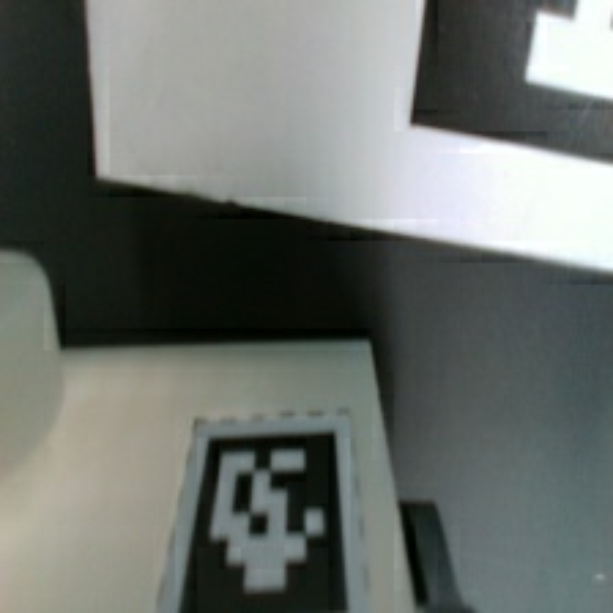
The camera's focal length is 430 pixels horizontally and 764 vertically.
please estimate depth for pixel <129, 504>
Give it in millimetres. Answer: 58 millimetres
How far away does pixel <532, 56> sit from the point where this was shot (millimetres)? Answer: 70 millimetres
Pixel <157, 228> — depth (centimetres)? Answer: 7.7 centimetres
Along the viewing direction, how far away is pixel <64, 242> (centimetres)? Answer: 7.7 centimetres
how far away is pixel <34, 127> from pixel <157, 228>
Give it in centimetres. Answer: 2.1 centimetres
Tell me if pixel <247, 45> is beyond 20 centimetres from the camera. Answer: nope
